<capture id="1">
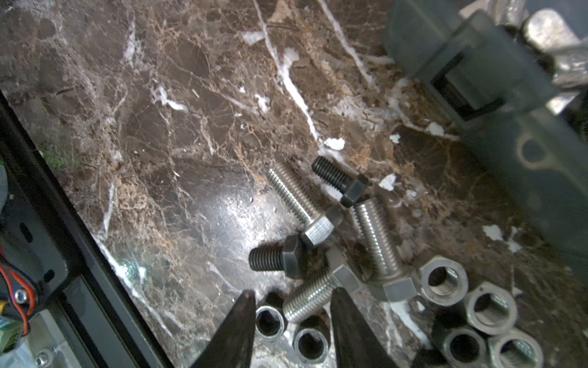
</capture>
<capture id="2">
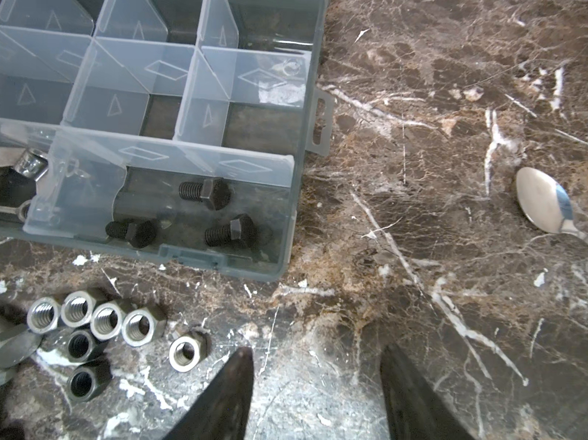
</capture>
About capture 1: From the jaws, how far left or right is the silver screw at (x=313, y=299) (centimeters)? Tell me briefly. Should be 1.2 centimeters to the right.
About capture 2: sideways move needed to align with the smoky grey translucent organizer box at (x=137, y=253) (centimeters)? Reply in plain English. For the smoky grey translucent organizer box at (x=137, y=253): 10.2 centimeters to the left.
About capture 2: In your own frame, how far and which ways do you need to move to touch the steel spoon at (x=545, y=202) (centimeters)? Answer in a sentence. Go 17.0 centimeters to the right, 1.5 centimeters up and 10.5 centimeters forward.
